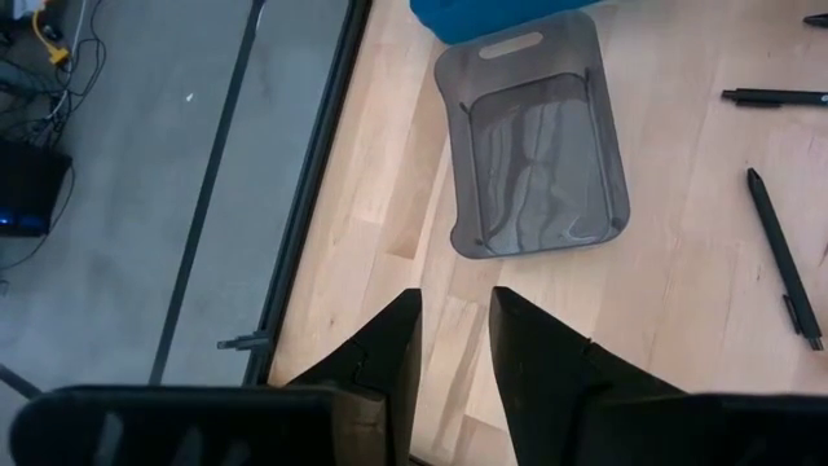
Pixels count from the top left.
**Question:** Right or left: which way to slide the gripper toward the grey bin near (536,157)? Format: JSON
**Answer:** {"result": "right"}

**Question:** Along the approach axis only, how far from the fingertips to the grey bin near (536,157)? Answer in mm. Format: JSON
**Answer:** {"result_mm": 324}

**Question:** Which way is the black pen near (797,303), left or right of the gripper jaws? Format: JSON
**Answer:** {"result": "right"}

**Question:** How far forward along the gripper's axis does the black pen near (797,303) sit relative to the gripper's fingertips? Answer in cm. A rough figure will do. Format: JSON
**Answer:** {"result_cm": 18}

